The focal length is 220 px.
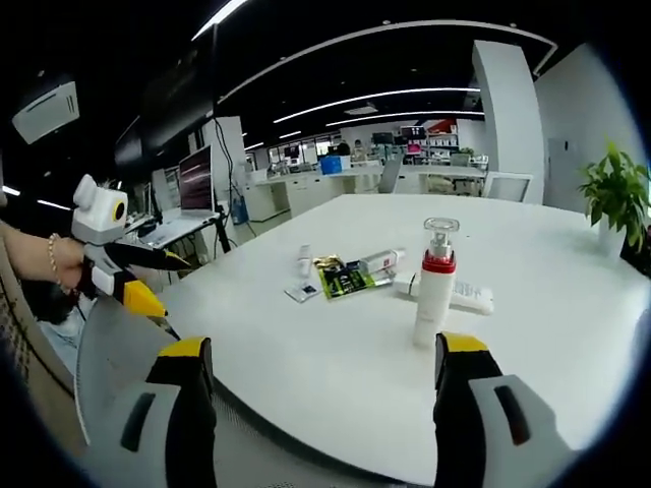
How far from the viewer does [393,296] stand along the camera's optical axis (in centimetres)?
35.6

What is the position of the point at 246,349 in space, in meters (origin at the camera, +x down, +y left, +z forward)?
(0.161, 0.118, 0.285)

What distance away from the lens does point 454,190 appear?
350.2cm

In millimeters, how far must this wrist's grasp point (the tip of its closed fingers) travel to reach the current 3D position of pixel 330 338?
183

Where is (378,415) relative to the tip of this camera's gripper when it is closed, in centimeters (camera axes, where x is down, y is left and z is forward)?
(12.5, -4.7, 3.9)

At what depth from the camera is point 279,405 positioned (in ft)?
0.64

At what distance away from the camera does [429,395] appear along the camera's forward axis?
17.2cm

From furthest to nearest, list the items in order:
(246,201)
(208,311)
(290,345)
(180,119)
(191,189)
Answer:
(246,201) > (191,189) > (180,119) > (208,311) > (290,345)

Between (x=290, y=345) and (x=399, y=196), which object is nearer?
(x=290, y=345)

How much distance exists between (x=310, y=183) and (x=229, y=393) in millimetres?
2899

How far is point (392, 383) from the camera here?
20.2 centimetres

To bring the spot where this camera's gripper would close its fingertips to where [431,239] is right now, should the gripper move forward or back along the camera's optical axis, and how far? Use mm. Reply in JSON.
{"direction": "forward", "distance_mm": 73}

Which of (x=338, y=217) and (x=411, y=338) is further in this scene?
(x=338, y=217)

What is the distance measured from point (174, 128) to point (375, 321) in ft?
2.65

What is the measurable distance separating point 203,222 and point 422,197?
99.6cm

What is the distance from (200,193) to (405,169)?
2.43 meters

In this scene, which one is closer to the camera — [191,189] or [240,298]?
[240,298]

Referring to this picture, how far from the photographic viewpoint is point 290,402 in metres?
0.20

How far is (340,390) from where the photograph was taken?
0.21 m

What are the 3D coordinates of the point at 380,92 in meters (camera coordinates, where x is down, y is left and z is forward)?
(-3.334, -1.256, 3.708)

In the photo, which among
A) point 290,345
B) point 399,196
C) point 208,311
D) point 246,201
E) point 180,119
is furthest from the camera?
point 246,201

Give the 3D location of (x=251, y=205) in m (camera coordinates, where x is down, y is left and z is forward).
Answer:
(-0.712, 1.332, 3.790)

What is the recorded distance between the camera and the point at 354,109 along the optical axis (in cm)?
483.4

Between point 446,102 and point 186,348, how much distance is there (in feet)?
21.16

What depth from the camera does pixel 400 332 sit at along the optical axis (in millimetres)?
276

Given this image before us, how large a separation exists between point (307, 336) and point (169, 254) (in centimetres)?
24.5

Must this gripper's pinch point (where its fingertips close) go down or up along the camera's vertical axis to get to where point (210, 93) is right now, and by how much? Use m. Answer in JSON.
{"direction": "up", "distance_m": 0.470}
